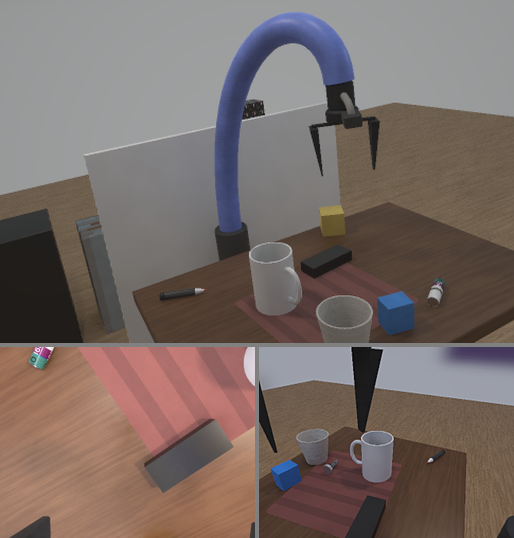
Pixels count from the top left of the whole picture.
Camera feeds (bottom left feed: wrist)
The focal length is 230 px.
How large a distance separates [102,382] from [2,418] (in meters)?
0.16

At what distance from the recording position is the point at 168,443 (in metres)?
0.33

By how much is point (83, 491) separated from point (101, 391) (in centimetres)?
15.2

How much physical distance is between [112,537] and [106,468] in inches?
4.35

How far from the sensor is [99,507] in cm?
35.1

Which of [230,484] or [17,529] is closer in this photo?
[230,484]

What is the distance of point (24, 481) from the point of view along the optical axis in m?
0.35

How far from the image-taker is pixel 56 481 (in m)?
0.35

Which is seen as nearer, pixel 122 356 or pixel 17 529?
pixel 122 356

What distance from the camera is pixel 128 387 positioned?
1.056 ft

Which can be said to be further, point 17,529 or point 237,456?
point 17,529

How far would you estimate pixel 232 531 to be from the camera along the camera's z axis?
345mm

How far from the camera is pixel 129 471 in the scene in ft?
1.11

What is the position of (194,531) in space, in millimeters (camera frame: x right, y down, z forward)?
(102, 136, 348)

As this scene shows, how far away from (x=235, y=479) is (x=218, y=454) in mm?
60

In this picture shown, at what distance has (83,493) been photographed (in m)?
0.35

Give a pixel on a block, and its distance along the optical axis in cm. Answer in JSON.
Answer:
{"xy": [188, 454], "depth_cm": 30.7}

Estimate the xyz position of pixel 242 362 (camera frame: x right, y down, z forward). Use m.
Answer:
(0.156, -0.108, 0.309)
